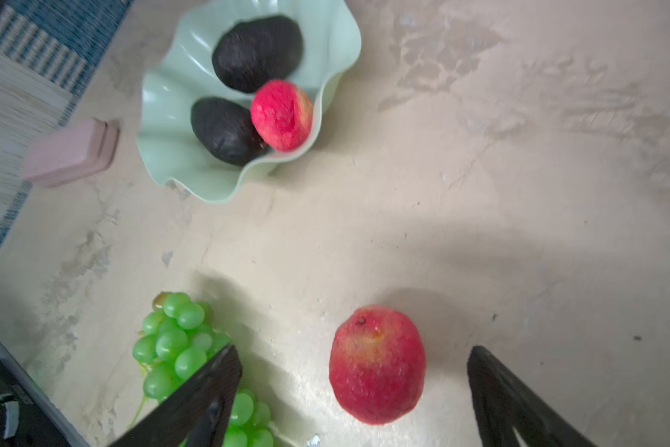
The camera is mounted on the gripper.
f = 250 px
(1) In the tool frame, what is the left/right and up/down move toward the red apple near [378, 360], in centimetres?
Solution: Right by 1.4 cm, down by 3.4 cm.
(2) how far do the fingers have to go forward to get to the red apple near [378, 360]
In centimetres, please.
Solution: 2.6 cm.
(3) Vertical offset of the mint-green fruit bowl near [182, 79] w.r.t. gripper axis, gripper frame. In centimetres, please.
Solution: Up by 9.3 cm.
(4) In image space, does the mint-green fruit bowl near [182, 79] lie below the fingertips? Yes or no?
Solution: No.
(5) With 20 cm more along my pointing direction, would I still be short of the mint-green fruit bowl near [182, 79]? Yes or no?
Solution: Yes.
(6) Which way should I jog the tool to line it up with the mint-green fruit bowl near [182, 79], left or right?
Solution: Left.
